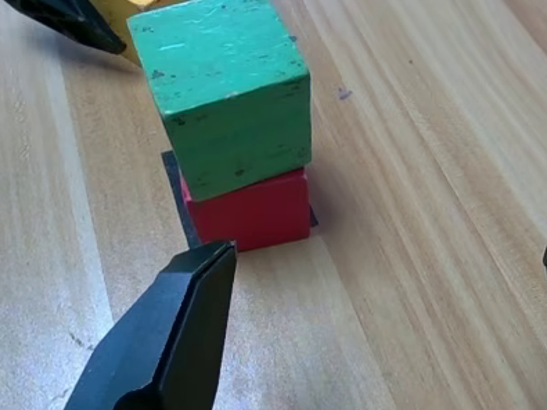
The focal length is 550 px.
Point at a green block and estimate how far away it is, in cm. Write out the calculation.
Position in the image: (225, 68)
Endpoints: (159, 111), (303, 61)
Size in the image = sqrt((303 - 159)**2 + (111 - 61)**2) = 152 px
Real size ~ 3.9 cm
Distance from the camera = focal length * real size / size in the image = 550 * 3.9 / 152 = 14.1 cm
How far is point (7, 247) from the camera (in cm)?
19.9
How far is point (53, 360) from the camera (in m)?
0.18
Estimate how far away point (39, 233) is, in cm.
20.2
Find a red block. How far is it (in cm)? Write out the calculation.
Position in the image: (265, 214)
Endpoints: (192, 216), (308, 207)
Size in the image = sqrt((308 - 192)**2 + (216 - 207)**2) = 116 px
Real size ~ 3.9 cm
Distance from the camera = focal length * real size / size in the image = 550 * 3.9 / 116 = 18.5 cm
